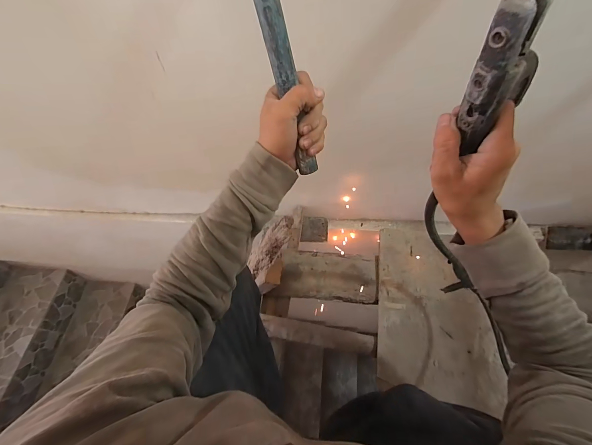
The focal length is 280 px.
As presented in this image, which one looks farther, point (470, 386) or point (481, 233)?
point (470, 386)

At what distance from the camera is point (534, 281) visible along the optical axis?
0.304 m

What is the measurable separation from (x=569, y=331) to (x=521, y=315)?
0.043 meters

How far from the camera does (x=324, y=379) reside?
96.71 inches

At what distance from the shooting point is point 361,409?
42.4 cm

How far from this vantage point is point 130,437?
0.571ft

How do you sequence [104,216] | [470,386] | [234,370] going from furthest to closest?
[104,216], [470,386], [234,370]

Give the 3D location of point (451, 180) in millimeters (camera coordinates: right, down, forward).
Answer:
(160, -43, 290)

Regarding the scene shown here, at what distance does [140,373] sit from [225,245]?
6.66 inches

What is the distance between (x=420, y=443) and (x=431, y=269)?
523 mm

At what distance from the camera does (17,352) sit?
60.89 inches

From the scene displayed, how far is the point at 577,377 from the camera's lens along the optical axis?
0.302m

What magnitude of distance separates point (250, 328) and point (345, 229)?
0.593 m

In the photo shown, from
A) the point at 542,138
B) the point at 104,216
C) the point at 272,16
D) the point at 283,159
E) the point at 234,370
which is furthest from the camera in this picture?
the point at 104,216

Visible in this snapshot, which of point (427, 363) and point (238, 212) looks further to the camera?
point (427, 363)

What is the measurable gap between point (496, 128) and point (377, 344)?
576 mm

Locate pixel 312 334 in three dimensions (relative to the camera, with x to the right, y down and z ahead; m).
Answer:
(0.042, 0.283, 0.714)

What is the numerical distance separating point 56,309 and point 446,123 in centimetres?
221.6

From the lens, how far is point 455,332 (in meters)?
0.683

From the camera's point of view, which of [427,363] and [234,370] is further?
[427,363]

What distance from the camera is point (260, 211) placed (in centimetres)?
37.1

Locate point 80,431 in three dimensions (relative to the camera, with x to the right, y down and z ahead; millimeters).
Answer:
(-129, 125, 169)

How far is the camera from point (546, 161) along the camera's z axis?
2.516 ft
